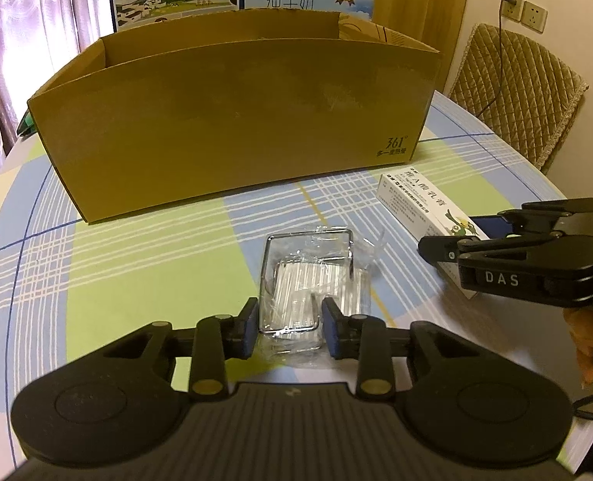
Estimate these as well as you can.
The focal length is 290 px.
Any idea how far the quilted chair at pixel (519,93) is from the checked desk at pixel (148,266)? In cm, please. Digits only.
95.3
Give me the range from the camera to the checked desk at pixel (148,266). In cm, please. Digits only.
19.2
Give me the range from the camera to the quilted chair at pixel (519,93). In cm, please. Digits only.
56.0
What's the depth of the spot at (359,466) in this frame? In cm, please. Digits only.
3.8
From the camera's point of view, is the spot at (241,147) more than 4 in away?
yes
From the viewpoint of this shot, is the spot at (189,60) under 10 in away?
yes
